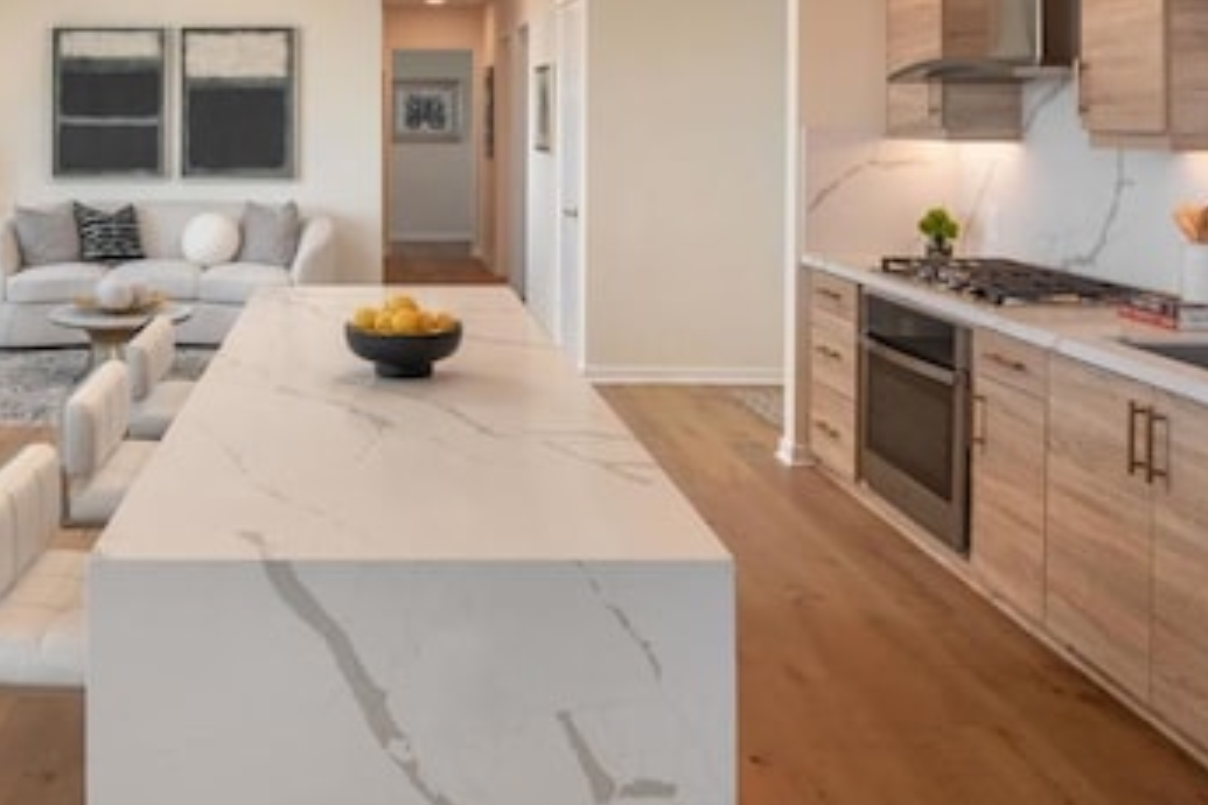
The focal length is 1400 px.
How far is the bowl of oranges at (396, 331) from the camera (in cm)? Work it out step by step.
Endpoints: (344, 335), (463, 335)
True span ≈ 23.6 cm
Span in pixels = 463 − 344 = 119 px
Distance from the camera = focal length × true span ÷ span in pixels = 1400 × 23.6 ÷ 119 = 277.6 cm
